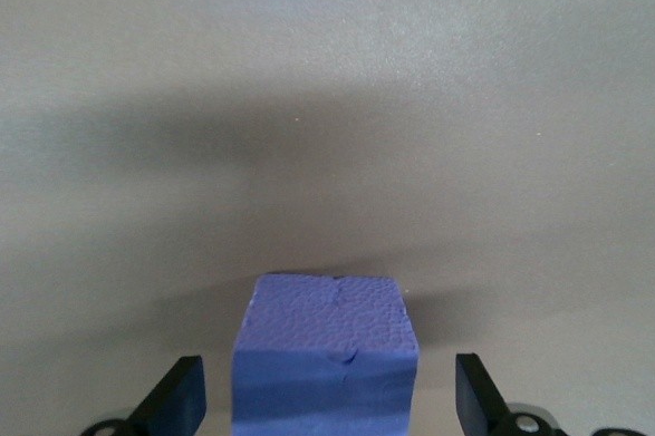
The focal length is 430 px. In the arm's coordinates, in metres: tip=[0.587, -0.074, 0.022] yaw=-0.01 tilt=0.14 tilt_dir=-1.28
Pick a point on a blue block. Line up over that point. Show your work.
Blue block: at (326, 351)
Going straight down, the gripper lands at: (331, 360)
Offset right in the picture ≈ 0.000 m
Offset up in the picture ≈ 0.029 m
Picture right, in the arm's axes = (cos(yaw), sin(yaw)) = (cos(-0.01), sin(-0.01)) = (1.000, -0.010)
Picture up, in the arm's axes = (-sin(yaw), cos(yaw)) = (0.010, 1.000)
Move = offset right · picture right + offset up · picture up = 0.000 · (1.000, -0.010) + 0.029 · (0.010, 1.000) = (0.000, 0.029) m
New position = tip + move = (0.587, -0.074) + (0.000, 0.029) = (0.587, -0.045) m
Distance to move = √(0.000² + 0.029²) = 0.029 m
Lined up already (within 0.02 m)? 0.029 ≥ 0.02, so no
